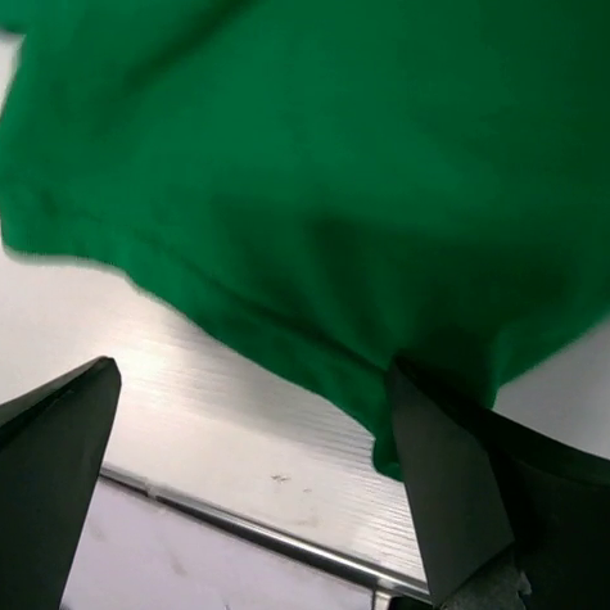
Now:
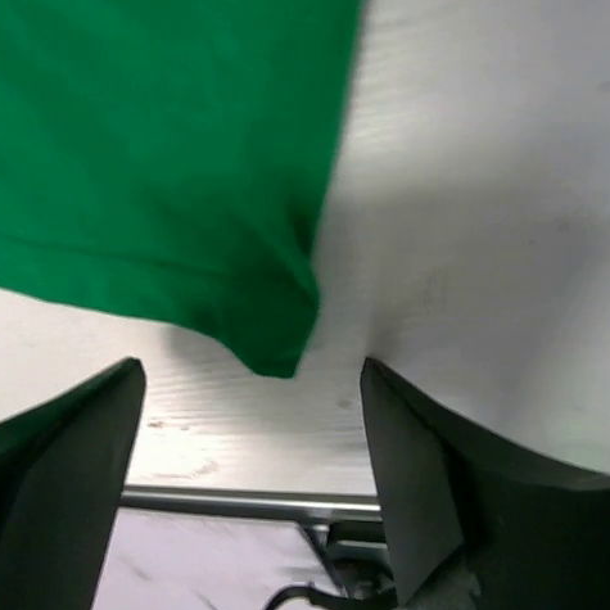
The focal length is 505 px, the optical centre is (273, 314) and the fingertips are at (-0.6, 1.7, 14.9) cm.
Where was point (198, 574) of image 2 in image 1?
[237, 588]
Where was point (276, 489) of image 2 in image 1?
[362, 558]
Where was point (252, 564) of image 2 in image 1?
[302, 601]
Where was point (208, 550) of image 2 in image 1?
[267, 579]
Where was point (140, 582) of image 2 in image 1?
[173, 575]
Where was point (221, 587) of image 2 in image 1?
[252, 603]
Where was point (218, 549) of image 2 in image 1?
[279, 582]
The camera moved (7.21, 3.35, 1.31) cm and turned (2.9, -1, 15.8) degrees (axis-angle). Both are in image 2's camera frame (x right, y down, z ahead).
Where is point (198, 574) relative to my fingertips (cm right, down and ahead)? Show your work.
In image 1: (237, 588)
Lens distortion: small
With the camera's turn undone = (237, 588) rotated by (-2.9, 1, -15.8) degrees = (327, 620)
Disparity in x = 327 - 198 = 129 px
Pixels from centre = 327 - 273 = 54 px
Depth = (focal length * move right - pixels from centre * move ahead) / disparity = (505 * 7.21 - 54 * 1.31) / 129 = (3641.05 - 70.74) / 129 = 3570.31 / 129 = 27.7 cm
Right of the camera: about -4.2 cm
Down from the camera: about 14.4 cm
Offset = (right, down, depth) - fingertips = (-4.2, 14.4, 27.7) - (-0.6, 1.7, 14.9) = (-3.6, 12.7, 12.8) cm
Between the fingers? no
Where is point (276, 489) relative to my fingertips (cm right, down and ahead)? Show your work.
In image 1: (362, 558)
Lens distortion: small
With the camera's turn undone = (362, 558) rotated by (-2.9, 1, -15.8) degrees = (442, 555)
Disparity in x = 442 - 276 = 166 px
Pixels from centre = 442 - 273 = 169 px
Depth = (focal length * move right - pixels from centre * move ahead) / disparity = (505 * 7.21 - 169 * 1.31) / 166 = (3641.05 - 221.39) / 166 = 3419.66 / 166 = 20.6 cm
Right of the camera = (x - centre x) * depth / focal length = (276 - 273) * 20.6 / 505 = 0.1 cm
Down from the camera = (y - centre y) * depth / focal length = (489 - 314) * 20.6 / 505 = 7.1 cm
Offset = (right, down, depth) - fingertips = (0.1, 7.1, 20.6) - (-0.6, 1.7, 14.9) = (0.7, 5.4, 5.7) cm
Between the fingers? no
